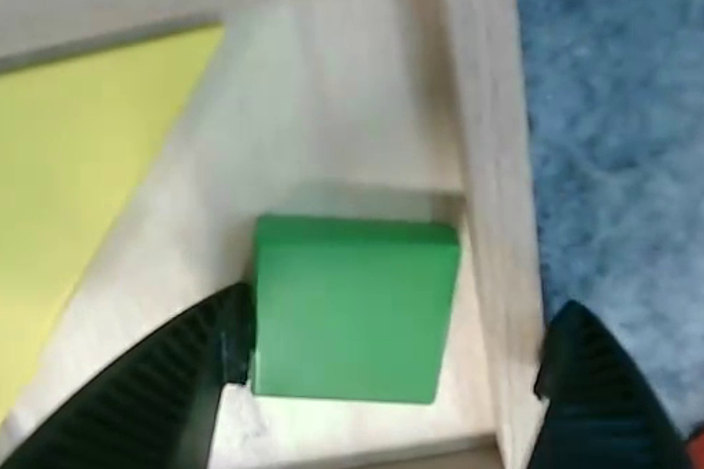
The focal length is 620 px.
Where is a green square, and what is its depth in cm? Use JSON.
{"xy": [351, 308], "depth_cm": 11.1}
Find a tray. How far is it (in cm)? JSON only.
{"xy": [481, 61], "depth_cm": 9.0}
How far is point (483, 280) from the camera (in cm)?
10.8
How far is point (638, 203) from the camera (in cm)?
10.8
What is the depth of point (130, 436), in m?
0.084
